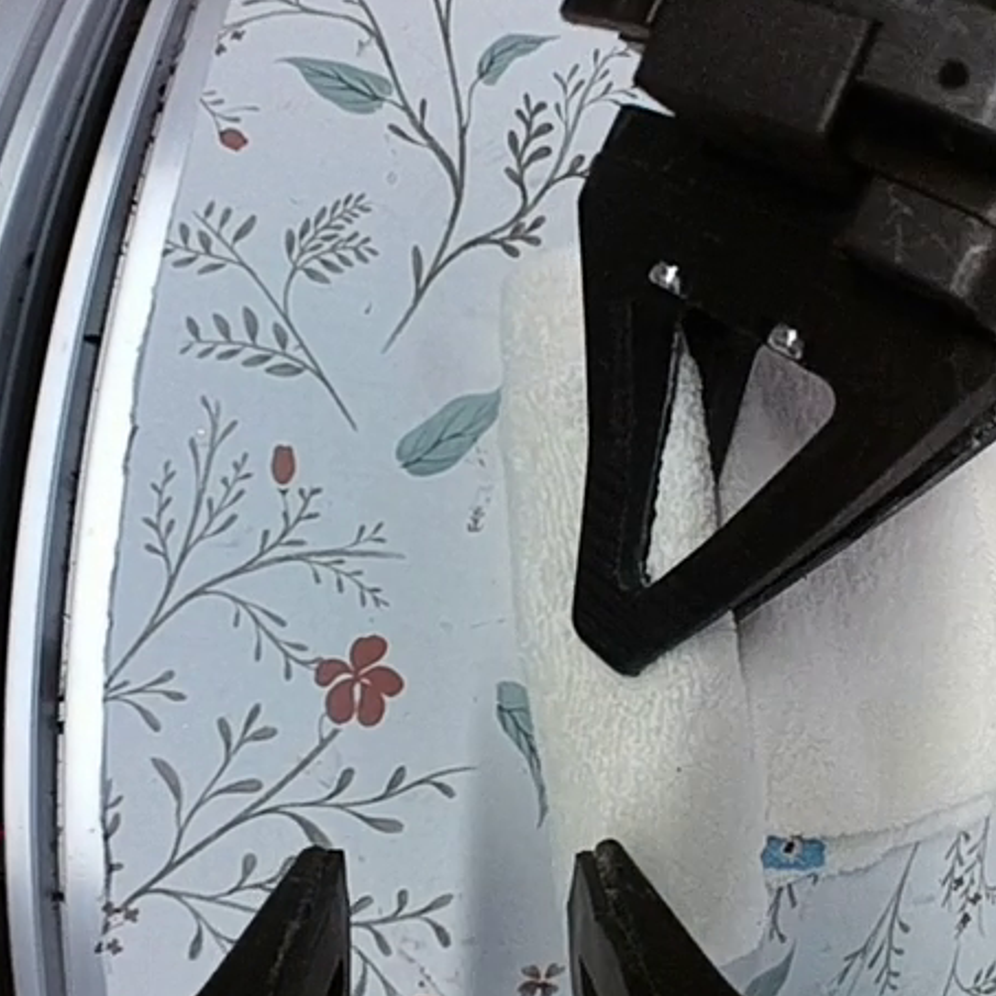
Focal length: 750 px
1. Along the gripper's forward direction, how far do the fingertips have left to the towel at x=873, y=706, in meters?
0.044
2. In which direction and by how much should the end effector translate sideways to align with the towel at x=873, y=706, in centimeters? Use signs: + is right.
+9.1
